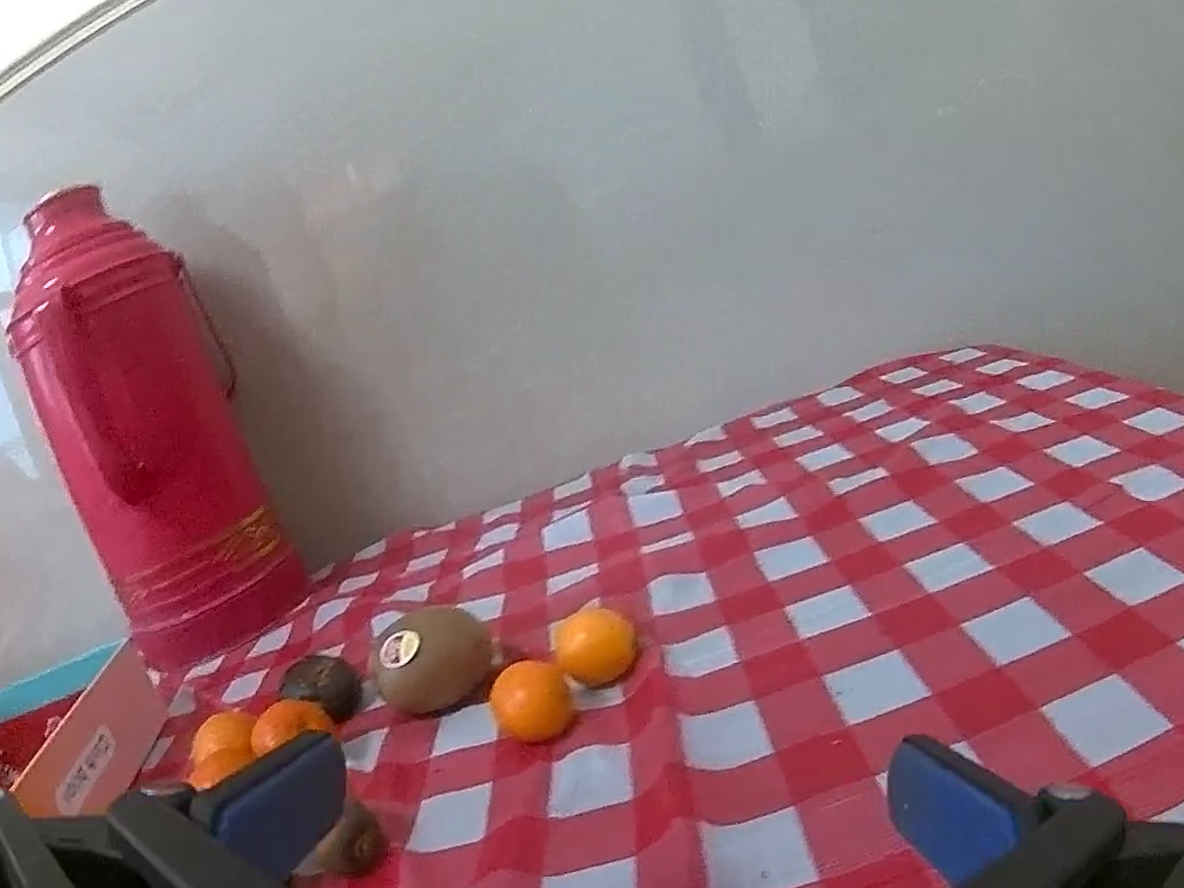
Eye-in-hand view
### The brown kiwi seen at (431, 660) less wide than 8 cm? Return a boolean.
True

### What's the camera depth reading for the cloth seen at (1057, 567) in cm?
Approximately 30.0 cm

